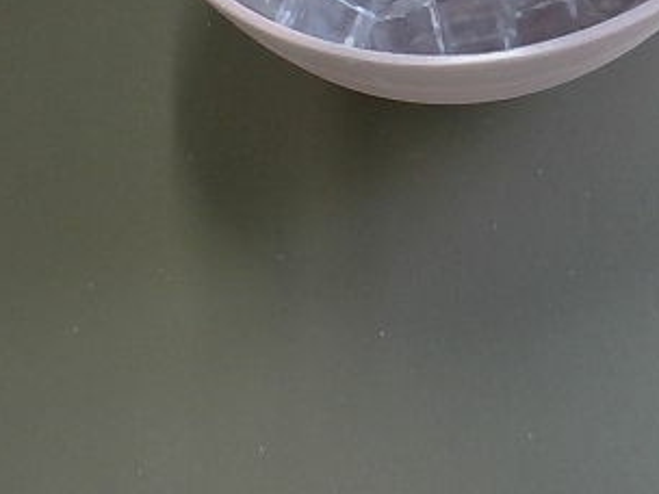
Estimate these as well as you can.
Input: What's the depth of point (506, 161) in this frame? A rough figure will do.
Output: 34 centimeters
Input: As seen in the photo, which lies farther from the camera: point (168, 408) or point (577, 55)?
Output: point (168, 408)
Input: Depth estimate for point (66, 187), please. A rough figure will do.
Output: 36 centimeters
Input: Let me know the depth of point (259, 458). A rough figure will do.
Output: 32 centimeters
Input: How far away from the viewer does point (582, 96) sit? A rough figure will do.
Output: 34 centimeters
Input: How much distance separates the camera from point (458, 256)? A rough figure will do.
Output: 33 centimeters
